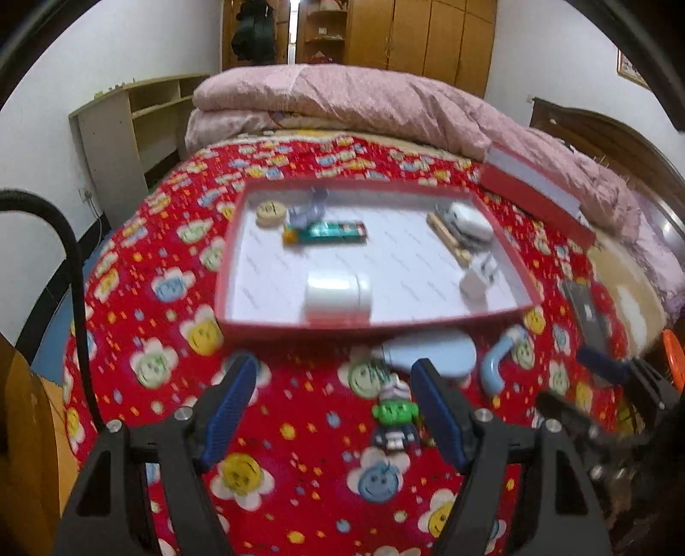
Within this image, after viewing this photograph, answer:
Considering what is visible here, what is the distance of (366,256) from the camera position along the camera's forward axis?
23.8 cm

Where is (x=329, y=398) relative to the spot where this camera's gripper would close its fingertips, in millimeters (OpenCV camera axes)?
(-1, 35, 33)

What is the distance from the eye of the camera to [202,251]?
0.23m

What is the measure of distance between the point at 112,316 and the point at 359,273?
0.23m

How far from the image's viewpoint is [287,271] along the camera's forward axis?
0.722ft

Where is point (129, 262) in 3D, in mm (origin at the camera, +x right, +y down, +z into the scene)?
(-207, -31, 209)

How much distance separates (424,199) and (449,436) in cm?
28.1

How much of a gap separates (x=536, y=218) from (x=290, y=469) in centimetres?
53.6

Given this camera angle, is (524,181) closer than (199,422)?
No

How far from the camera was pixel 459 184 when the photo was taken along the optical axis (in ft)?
1.35

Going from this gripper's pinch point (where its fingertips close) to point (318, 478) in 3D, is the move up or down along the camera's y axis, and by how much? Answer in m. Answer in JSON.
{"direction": "down", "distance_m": 0.080}

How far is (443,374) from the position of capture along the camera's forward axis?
167mm

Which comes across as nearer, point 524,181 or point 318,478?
point 318,478

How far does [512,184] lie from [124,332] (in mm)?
582

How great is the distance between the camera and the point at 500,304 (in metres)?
0.22

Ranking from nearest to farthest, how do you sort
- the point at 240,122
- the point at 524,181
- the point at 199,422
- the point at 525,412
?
the point at 199,422 → the point at 525,412 → the point at 524,181 → the point at 240,122

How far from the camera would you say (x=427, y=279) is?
0.23 meters

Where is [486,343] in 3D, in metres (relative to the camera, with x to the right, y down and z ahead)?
(0.135, 0.044, 0.198)

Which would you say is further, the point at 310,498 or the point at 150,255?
the point at 150,255

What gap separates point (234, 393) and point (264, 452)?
0.08 metres

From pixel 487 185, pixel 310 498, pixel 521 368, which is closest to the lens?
pixel 310 498

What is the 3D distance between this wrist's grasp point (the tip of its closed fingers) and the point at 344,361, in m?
0.05

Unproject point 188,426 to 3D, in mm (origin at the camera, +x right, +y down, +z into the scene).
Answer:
(-45, 42, 66)

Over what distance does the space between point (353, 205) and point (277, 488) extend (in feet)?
0.91

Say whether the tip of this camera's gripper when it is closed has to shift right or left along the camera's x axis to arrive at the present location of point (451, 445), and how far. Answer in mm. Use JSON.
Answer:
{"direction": "right", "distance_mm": 38}

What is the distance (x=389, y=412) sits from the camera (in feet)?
0.48

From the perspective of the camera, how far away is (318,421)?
155mm
